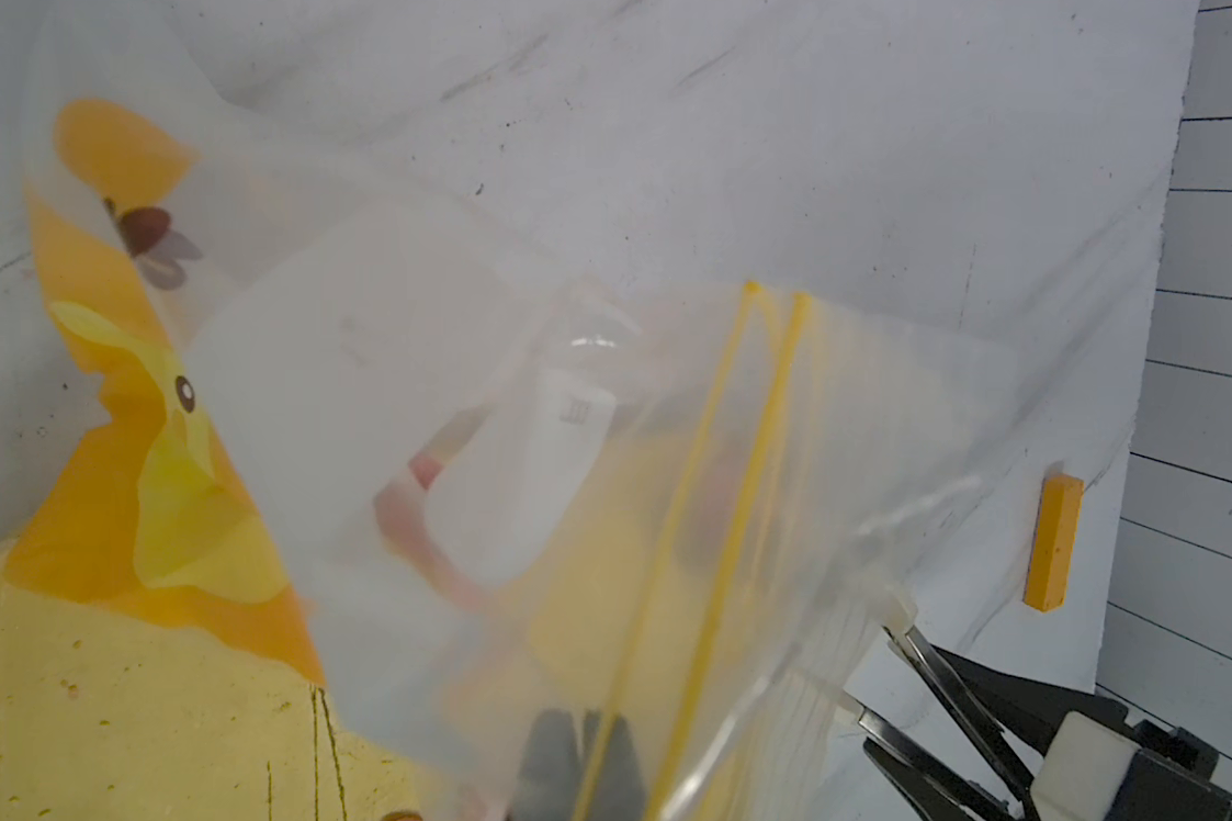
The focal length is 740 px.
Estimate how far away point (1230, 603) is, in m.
0.608
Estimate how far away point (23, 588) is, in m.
0.197
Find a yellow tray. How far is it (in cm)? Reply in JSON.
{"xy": [169, 785], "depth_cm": 22.8}
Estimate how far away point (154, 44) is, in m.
0.196
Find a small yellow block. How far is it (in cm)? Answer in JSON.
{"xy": [1061, 487], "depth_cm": 53.1}
